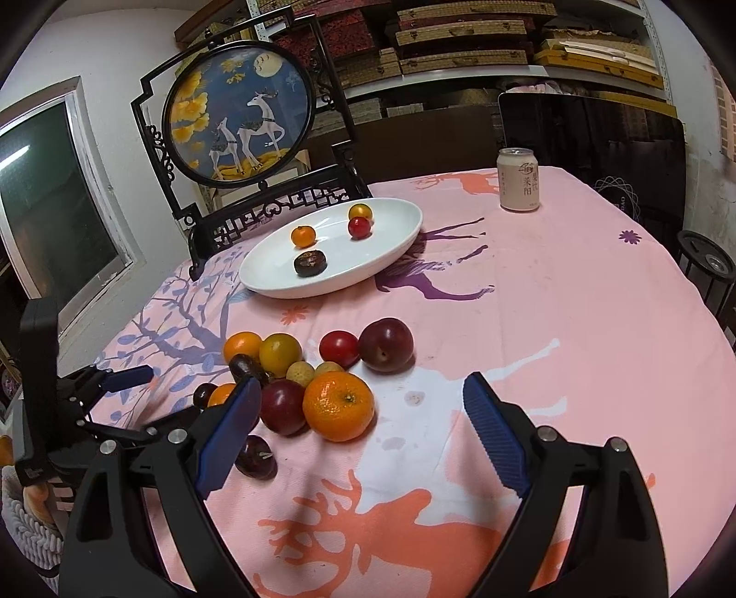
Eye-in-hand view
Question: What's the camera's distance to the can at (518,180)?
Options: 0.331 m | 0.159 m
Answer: 0.331 m

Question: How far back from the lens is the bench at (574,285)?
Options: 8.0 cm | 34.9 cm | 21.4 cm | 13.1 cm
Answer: 21.4 cm

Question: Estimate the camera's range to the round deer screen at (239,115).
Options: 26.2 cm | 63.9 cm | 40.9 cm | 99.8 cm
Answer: 40.9 cm

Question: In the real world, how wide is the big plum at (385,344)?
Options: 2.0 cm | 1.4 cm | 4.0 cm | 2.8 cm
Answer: 4.0 cm

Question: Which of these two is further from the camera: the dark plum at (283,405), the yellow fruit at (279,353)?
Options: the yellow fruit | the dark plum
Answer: the yellow fruit

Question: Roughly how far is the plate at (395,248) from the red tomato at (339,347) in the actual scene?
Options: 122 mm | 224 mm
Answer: 122 mm

